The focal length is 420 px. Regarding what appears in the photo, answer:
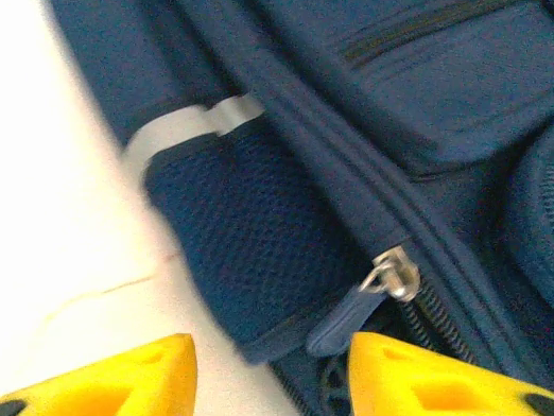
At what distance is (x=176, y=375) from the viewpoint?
7.6 centimetres

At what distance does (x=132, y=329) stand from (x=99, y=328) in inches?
0.45

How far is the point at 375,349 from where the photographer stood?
0.08m

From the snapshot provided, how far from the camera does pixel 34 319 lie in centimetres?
14.4

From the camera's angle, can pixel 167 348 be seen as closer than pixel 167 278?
Yes

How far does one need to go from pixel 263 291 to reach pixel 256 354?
2.0 cm

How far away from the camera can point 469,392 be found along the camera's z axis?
2.77 inches

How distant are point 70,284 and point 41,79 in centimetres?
8.3

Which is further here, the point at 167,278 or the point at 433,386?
the point at 167,278

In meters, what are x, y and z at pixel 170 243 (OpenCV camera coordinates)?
(-0.042, 0.014, 0.164)

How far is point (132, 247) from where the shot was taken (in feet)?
0.52

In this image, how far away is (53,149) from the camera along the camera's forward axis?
0.519 feet

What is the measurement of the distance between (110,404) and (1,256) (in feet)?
0.33

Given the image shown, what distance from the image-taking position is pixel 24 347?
14.1 cm

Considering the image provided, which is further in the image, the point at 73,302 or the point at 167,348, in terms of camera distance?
the point at 73,302

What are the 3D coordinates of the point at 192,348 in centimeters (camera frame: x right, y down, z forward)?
(-1.8, 3.0, 9.0)

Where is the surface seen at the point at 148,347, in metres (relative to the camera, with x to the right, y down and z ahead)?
(-0.026, 0.028, 0.084)

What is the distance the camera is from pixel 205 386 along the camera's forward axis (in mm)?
156

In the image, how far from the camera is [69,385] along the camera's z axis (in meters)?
0.07

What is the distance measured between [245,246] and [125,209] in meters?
0.06
